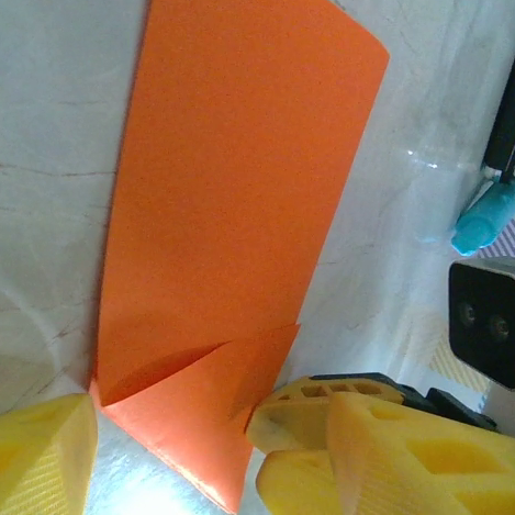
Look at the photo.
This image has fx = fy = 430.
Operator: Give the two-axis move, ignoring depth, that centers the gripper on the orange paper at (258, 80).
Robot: 12mm right and 64mm up.
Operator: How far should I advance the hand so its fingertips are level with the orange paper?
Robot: About 42mm.
